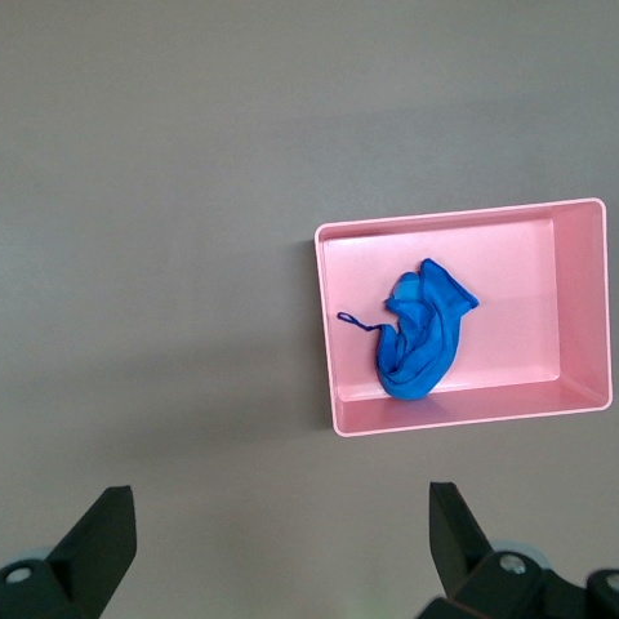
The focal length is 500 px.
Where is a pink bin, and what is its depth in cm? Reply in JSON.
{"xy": [534, 348], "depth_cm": 66.3}
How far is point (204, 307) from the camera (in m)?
0.66
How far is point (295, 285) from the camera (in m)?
0.65
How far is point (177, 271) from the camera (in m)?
0.65
